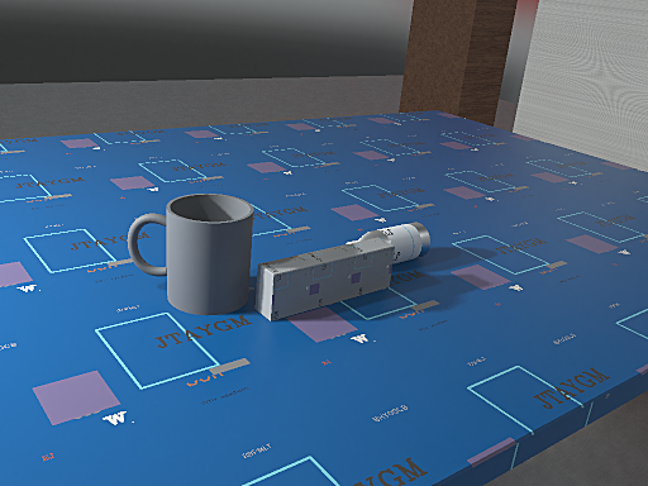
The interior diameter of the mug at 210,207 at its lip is 8 centimeters.
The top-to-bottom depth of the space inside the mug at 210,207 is 9 centimeters.
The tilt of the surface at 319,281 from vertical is 0°.
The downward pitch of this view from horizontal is 22°.
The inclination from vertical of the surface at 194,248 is 0°.
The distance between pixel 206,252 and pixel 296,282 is 9 centimeters.
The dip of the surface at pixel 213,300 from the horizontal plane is 89°.
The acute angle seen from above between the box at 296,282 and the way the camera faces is 50°.
